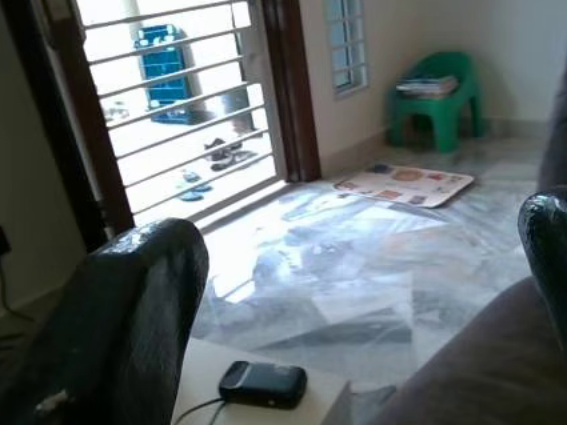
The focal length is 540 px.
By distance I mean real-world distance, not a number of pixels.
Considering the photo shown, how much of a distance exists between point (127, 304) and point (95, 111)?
849 mm

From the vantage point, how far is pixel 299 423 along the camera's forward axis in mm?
729

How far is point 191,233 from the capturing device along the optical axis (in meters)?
0.09

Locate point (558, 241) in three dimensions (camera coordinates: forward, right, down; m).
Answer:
(0.088, 0.046, 0.005)

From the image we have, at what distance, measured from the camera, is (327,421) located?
73.6 cm

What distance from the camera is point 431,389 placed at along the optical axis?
44.2cm

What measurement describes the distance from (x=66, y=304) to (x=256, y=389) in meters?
0.74

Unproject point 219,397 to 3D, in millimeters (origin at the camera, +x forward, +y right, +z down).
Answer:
(784, -95, 274)

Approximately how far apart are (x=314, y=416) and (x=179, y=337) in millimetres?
703

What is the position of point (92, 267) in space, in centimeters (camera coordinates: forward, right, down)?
(7.3, -2.6, 0.7)

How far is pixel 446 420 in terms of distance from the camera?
0.40 meters

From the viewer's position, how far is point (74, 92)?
835mm

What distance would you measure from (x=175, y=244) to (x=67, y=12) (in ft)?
2.76

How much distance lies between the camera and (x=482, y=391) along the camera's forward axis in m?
0.42

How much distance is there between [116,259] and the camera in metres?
0.07

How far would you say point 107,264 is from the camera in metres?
0.07
